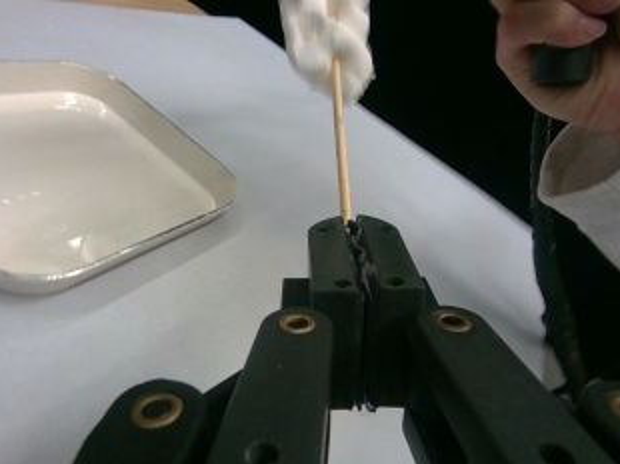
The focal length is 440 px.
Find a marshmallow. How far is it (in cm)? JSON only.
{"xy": [325, 25], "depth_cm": 15.5}
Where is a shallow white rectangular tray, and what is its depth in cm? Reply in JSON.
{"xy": [45, 171], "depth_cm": 22.7}
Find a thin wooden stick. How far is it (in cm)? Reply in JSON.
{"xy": [335, 61], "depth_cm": 15.4}
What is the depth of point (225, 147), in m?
0.332
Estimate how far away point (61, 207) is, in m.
0.215
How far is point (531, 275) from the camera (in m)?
0.429
